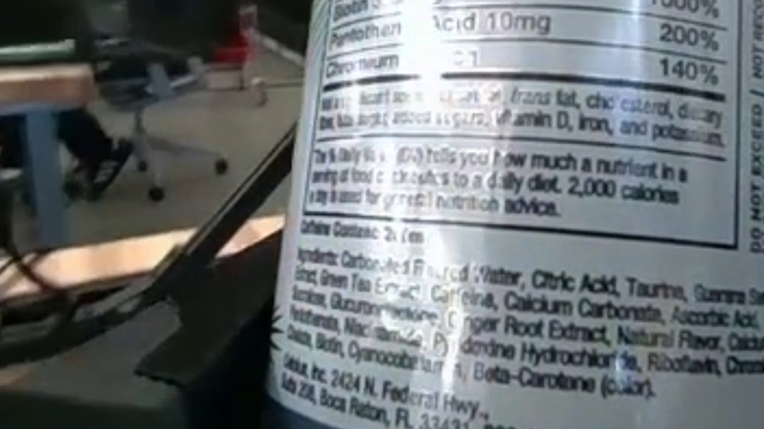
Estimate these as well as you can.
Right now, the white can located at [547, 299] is 57 millimetres from the gripper tips.
